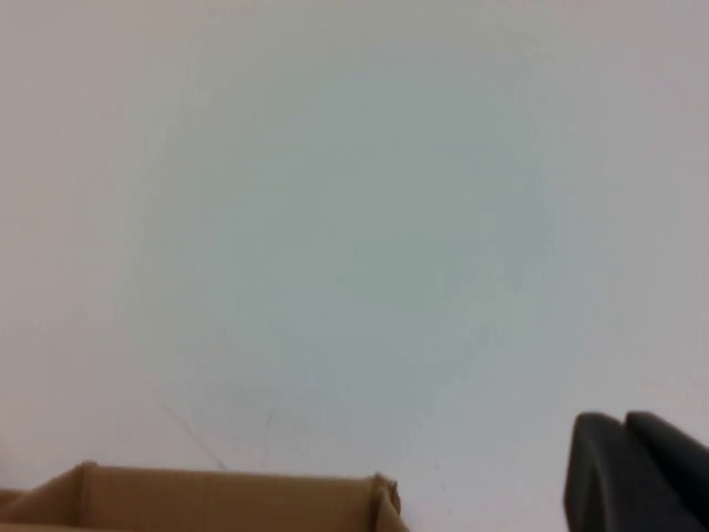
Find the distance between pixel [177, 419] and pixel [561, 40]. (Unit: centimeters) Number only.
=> 46.9
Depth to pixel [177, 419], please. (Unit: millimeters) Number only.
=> 620
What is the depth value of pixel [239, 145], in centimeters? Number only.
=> 59.5
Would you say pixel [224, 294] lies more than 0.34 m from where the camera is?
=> Yes
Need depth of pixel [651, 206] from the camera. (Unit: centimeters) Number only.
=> 56.3
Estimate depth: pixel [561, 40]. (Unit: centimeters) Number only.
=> 55.8
